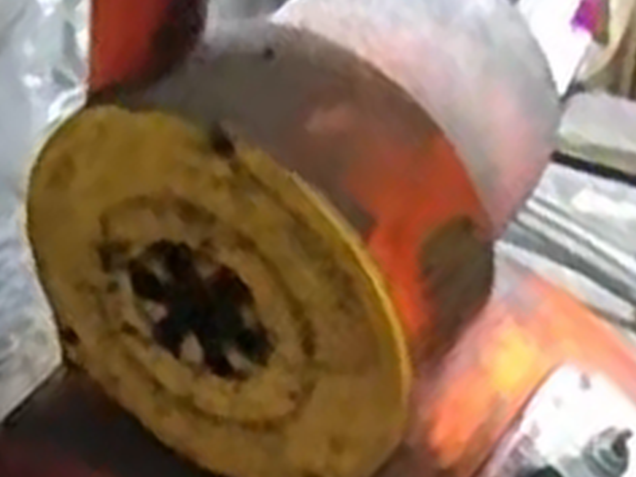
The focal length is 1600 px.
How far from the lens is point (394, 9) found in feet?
1.616

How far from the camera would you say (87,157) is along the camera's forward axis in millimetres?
461

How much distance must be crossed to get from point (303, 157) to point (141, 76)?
0.061 meters

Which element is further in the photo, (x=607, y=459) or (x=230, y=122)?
(x=607, y=459)

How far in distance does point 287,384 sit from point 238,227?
51 millimetres

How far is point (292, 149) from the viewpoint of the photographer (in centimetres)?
42.2

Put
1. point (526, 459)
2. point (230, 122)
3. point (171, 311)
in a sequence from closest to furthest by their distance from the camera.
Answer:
point (230, 122)
point (171, 311)
point (526, 459)

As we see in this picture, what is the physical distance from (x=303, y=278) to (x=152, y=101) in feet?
0.212

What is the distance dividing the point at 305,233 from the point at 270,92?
0.132ft

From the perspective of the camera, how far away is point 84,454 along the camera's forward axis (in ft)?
1.751

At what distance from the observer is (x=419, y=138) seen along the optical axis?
17.66 inches

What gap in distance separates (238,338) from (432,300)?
0.058 m

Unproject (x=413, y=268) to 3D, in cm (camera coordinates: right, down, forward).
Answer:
(2.5, 0.8, 43.6)

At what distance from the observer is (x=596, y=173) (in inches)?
30.73

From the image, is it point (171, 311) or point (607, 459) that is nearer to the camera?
point (171, 311)

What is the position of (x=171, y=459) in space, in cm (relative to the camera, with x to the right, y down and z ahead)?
(-4.7, 7.1, 51.7)

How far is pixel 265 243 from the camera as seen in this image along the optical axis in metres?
0.439

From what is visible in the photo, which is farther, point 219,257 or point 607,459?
point 607,459

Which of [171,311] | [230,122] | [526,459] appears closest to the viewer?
[230,122]

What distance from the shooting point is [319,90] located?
1.455 feet

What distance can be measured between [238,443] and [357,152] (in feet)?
0.362

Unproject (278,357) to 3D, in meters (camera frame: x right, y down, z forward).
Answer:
(-0.011, 0.034, 0.459)

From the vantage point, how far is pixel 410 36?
0.487m
